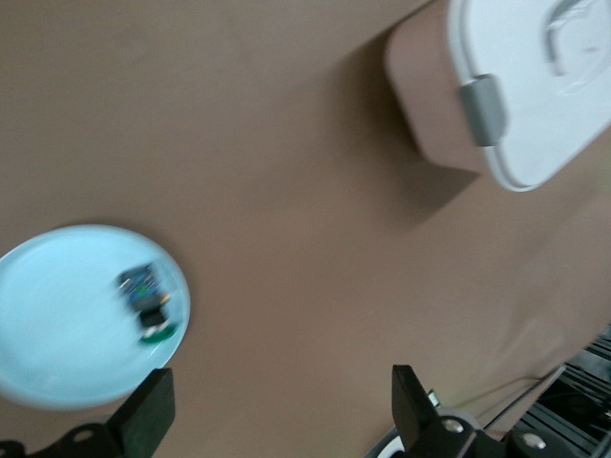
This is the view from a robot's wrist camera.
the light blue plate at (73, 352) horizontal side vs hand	left
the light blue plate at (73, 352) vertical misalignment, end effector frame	down 7.9 centimetres
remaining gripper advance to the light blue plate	20.5 centimetres
